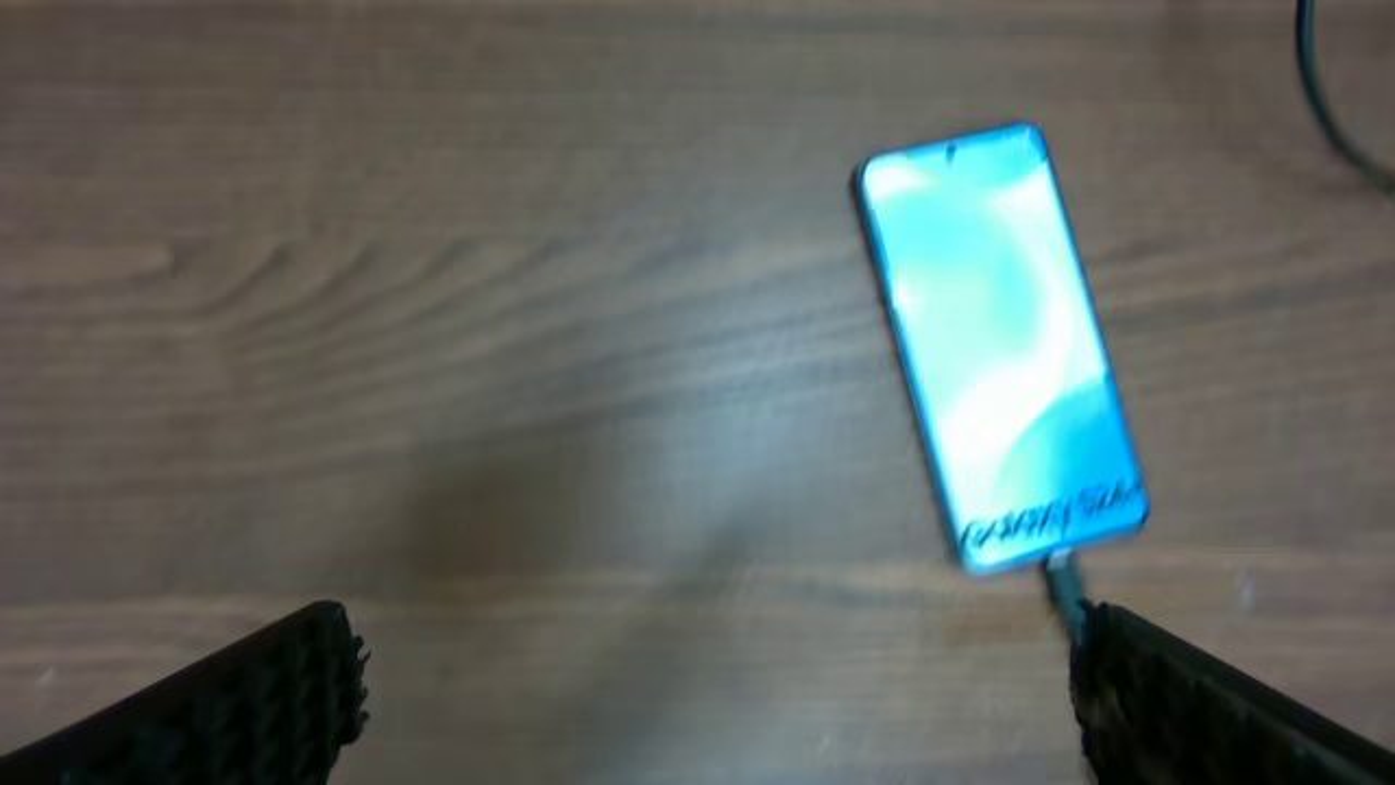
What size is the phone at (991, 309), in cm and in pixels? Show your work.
Actual size: about 15.7 cm
Opposite edges: (944, 141), (1059, 550)
Apparent size = sqrt((1059 - 944)^2 + (550 - 141)^2) = 425 px
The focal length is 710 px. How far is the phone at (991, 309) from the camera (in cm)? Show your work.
Distance from the camera = focal length * actual size / apparent size = 710 * 15.7 / 425 = 26.2 cm
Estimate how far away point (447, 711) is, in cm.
24.2
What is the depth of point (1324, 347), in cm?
28.1
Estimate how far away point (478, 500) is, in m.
0.249
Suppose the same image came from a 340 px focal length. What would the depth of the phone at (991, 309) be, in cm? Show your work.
Distance from the camera = focal length * actual size / apparent size = 340 * 15.7 / 425 = 12.6 cm
